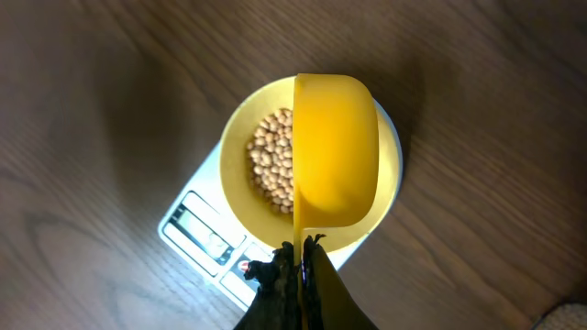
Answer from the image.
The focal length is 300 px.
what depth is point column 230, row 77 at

Point column 230, row 77 sits about 281 mm away.

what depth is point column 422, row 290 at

Point column 422, row 290 sits about 270 mm away.

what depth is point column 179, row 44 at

Point column 179, row 44 sits about 286 mm away.

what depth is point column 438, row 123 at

Point column 438, row 123 sits about 262 mm away.

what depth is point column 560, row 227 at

Point column 560, row 227 sits about 255 mm away.

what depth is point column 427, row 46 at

Point column 427, row 46 sits about 260 mm away.

